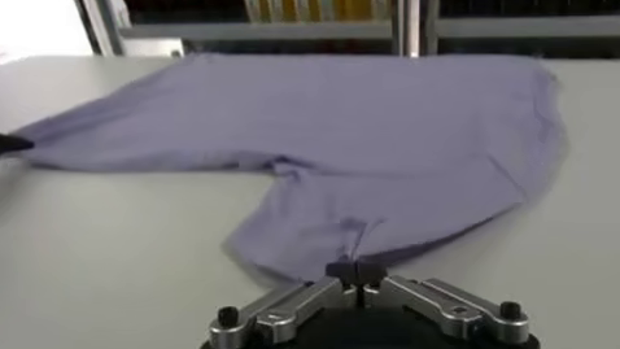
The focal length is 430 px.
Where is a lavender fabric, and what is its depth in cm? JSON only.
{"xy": [407, 147], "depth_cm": 40.5}
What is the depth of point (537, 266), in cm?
26.9
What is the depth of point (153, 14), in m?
1.308
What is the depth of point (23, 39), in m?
2.306
